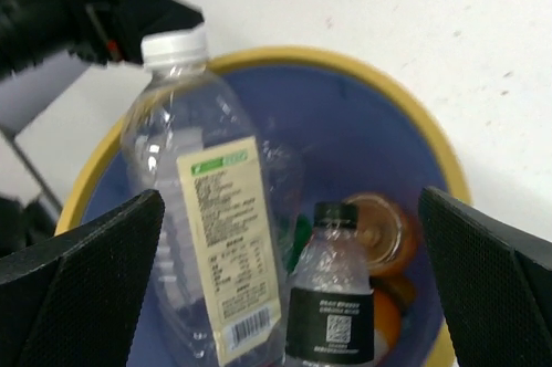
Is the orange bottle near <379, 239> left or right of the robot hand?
right
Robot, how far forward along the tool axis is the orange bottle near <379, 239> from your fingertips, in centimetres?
6.9
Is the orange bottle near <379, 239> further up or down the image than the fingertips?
down
